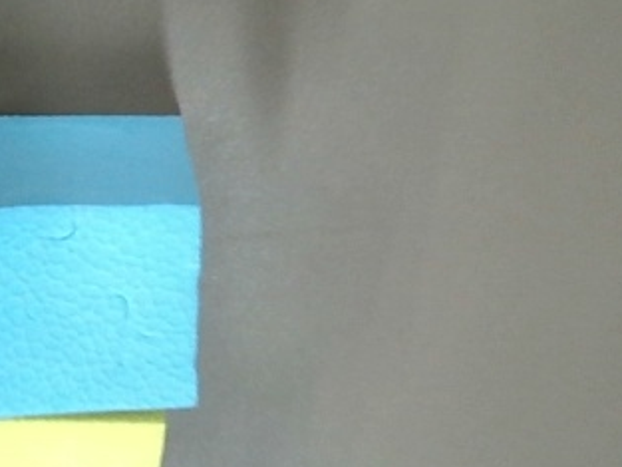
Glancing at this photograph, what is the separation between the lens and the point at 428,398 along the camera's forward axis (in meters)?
0.301

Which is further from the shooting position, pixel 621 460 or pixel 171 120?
pixel 621 460

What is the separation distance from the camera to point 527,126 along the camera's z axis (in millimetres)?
252

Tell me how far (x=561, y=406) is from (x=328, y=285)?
12.2cm

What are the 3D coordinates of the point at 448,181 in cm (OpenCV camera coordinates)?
(4.4, -1.6, 25.5)

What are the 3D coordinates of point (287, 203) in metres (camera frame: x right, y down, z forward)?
(-0.008, -0.009, 0.247)

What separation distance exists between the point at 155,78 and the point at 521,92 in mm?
112

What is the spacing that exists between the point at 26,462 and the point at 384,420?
14.8cm

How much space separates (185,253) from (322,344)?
0.114 metres

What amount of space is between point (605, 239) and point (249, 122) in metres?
0.136

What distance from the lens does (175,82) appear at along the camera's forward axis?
8.65 inches

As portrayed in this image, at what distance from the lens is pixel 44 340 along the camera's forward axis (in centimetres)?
17.6

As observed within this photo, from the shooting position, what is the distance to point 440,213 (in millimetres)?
261

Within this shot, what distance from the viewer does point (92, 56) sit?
211 millimetres

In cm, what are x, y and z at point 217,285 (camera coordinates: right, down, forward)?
(-3.1, 1.7, 25.5)

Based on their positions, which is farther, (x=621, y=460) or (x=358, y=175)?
(x=621, y=460)

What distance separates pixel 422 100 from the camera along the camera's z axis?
240mm

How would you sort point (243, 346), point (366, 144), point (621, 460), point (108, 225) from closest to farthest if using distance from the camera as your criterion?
point (108, 225) < point (366, 144) < point (243, 346) < point (621, 460)

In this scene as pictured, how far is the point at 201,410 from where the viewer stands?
280 mm

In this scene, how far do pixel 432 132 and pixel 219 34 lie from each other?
73mm

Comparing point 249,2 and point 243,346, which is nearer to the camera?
point 249,2

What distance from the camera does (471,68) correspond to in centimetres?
23.8

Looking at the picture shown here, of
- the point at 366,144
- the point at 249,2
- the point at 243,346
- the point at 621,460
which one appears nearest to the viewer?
the point at 249,2
